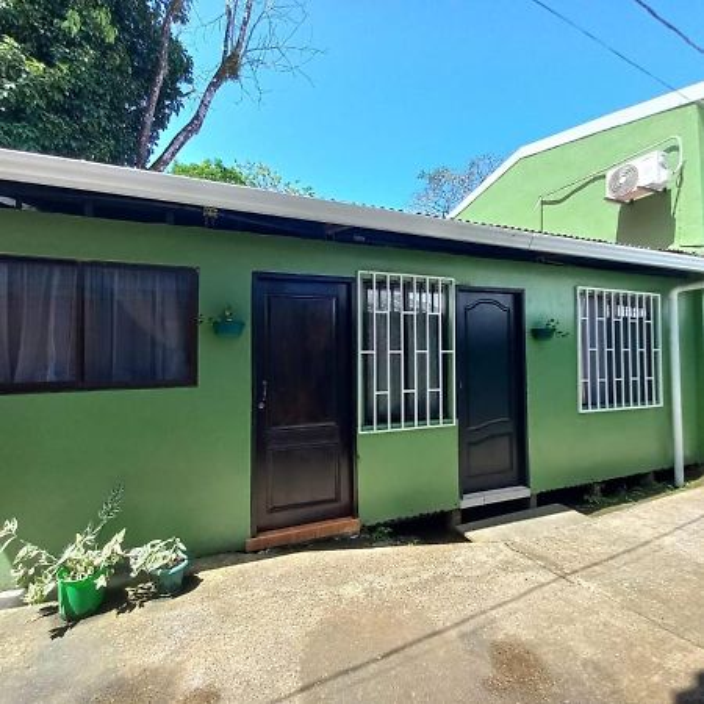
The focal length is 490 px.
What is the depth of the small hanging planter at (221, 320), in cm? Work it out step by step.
Edges: (198, 322), (244, 322)
True size ≈ 33.5 cm
Apparent size = 244 − 198 = 46 px
Distance from the camera = focal length × true size ÷ apparent size = 490 × 33.5 ÷ 46 = 356.8 cm
